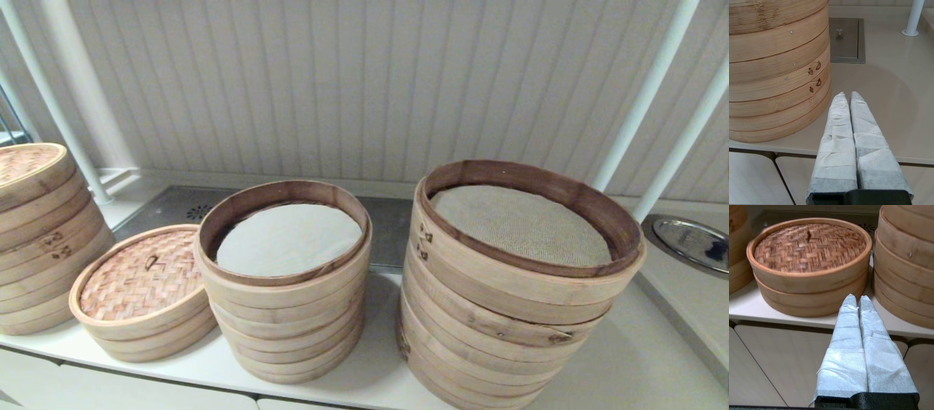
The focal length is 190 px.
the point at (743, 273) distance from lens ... 0.467 meters.
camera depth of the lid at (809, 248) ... 0.382 meters.
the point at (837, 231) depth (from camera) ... 0.443 meters.
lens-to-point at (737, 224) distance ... 0.416 meters.
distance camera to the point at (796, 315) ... 0.403 meters.
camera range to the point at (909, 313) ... 0.354 meters.
